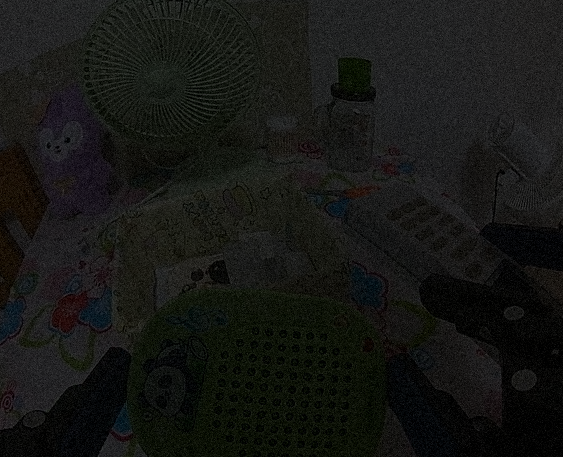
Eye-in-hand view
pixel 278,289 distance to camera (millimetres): 245
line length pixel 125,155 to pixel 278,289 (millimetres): 483
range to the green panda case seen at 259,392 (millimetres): 101
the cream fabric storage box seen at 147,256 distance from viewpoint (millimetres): 358
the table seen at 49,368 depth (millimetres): 286
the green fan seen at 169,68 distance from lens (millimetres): 308
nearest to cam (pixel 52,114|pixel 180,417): pixel 180,417
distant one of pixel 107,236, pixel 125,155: pixel 125,155
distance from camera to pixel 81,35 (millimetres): 410
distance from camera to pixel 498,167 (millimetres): 860
